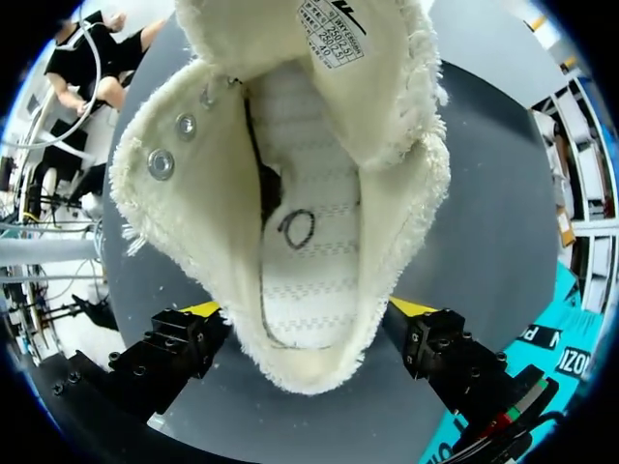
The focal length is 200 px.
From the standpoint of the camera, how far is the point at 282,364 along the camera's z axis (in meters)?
0.10

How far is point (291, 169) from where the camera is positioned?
0.429 feet

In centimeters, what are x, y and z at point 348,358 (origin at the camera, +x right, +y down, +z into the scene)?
(2.1, 6.7, 9.1)

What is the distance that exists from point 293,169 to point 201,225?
0.255 ft

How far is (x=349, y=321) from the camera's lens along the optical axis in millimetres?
124

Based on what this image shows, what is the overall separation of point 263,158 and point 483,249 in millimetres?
207

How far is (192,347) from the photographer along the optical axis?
5.9cm

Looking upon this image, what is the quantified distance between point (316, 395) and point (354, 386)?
0.111 ft

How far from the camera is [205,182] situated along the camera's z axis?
0.07 metres

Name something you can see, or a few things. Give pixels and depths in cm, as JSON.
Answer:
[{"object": "shoe", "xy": [309, 222], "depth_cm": 12.8}]

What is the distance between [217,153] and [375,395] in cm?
22.1

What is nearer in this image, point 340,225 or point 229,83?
point 229,83

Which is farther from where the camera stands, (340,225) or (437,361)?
(340,225)

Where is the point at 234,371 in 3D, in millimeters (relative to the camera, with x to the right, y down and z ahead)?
(-63, 120, 135)

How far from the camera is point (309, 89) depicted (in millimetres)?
136

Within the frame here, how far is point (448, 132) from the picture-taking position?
0.474 feet

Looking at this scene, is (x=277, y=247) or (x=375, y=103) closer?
(x=375, y=103)

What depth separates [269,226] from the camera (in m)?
0.13
